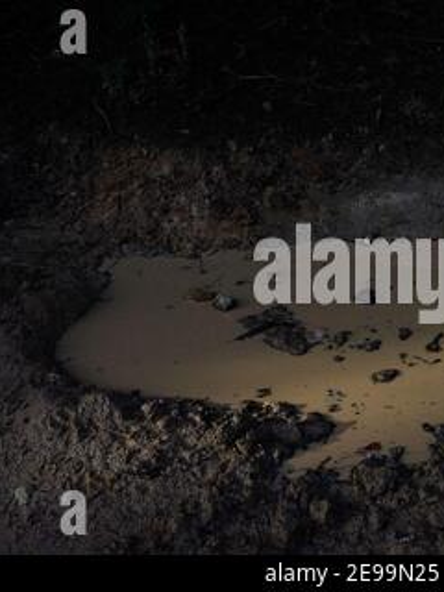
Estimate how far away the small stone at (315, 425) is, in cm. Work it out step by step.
Edge pixels: (299, 426), (335, 426)
Actual size: about 12.8 cm
Apparent size = 335 - 299 = 36 px
Focal length: about 990 px
Distance = focal length * actual size / apparent size = 990 * 12.8 / 36 = 352.0 cm
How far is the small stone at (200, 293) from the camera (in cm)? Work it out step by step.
Edge pixels: (187, 294), (217, 294)
Actual size: about 13.1 cm
Apparent size = 217 - 187 = 30 px
Distance = focal length * actual size / apparent size = 990 * 13.1 / 30 = 432.3 cm
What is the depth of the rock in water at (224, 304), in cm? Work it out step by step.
Edge pixels: (211, 301), (236, 306)
Actual size: about 10.6 cm
Apparent size = sqrt((236 - 211)^2 + (306 - 301)^2) = 25 px
Distance = focal length * actual size / apparent size = 990 * 10.6 / 25 = 419.8 cm
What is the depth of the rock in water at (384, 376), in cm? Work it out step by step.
Edge pixels: (370, 377), (401, 374)
Actual size: about 11.5 cm
Apparent size = sqrt((401 - 370)^2 + (377 - 374)^2) = 31 px
Distance = focal length * actual size / apparent size = 990 * 11.5 / 31 = 367.3 cm
